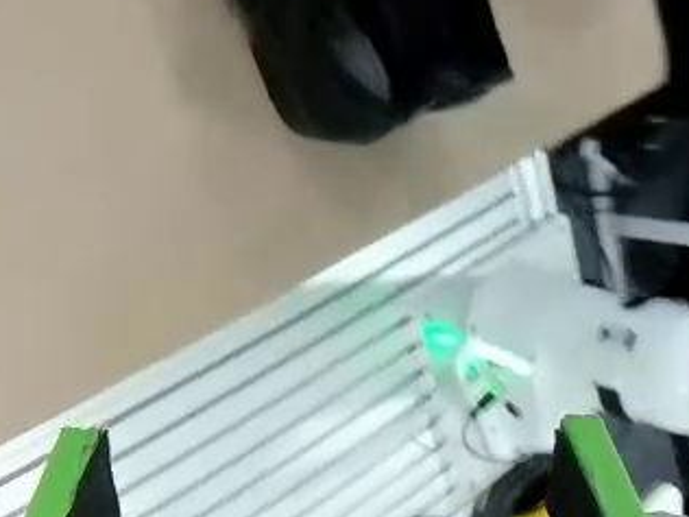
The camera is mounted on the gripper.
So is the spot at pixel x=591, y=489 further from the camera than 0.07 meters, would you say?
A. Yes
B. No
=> A
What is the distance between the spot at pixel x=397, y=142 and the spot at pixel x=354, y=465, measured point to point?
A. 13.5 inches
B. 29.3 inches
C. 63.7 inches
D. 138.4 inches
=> A
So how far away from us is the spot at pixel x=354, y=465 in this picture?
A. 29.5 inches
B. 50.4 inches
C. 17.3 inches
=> A
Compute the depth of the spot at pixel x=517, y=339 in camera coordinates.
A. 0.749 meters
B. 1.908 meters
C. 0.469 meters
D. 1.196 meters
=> A
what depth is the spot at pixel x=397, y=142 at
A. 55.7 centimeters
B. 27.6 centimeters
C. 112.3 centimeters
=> A
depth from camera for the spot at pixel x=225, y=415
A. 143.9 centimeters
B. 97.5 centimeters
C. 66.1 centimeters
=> C
